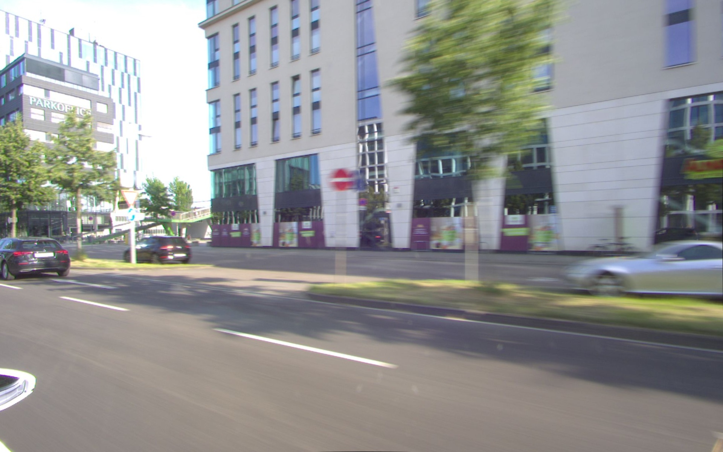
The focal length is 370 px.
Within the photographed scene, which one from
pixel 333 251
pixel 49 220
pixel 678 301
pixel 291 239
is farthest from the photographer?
pixel 49 220

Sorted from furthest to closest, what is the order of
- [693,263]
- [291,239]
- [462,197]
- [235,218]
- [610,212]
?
[235,218] > [291,239] > [462,197] > [610,212] > [693,263]

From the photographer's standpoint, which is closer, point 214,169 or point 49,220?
point 214,169

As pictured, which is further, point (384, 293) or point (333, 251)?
point (333, 251)

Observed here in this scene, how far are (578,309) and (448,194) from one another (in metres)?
15.7

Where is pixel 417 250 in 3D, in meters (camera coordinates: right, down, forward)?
(3.48, 1.05, 23.17)

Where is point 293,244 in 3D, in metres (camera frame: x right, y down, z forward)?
(-5.28, 0.84, 28.68)

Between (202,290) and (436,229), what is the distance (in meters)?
15.2

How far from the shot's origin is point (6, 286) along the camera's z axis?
1072 centimetres

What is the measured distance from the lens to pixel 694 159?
16.1 m

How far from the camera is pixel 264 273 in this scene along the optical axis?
14606 mm

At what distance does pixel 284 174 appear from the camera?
2921 cm

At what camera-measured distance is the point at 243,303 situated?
8365 millimetres

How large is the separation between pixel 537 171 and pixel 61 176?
23463mm

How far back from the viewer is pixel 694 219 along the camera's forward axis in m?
16.8

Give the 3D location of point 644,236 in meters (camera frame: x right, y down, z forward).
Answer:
(12.99, 0.16, 17.00)

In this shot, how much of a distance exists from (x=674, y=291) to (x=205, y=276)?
1344cm

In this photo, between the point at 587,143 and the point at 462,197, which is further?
the point at 462,197

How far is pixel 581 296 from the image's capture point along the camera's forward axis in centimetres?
893

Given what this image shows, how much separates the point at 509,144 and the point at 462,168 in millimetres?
15289

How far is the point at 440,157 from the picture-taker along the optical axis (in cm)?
875

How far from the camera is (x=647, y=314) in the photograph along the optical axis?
5982 mm

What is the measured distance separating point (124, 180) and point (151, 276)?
5975 mm
